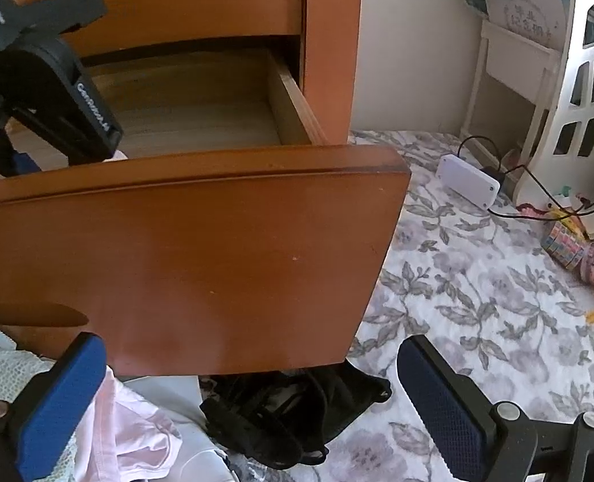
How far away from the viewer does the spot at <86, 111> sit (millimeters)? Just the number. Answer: 128
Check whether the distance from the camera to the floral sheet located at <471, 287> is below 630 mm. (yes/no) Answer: Yes.
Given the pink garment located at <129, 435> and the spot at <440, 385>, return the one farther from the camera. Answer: pink garment located at <129, 435>
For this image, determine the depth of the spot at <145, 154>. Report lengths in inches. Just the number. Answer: 11.5
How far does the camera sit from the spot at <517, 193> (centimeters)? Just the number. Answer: 54.4
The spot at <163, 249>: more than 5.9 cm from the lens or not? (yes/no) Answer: Yes.
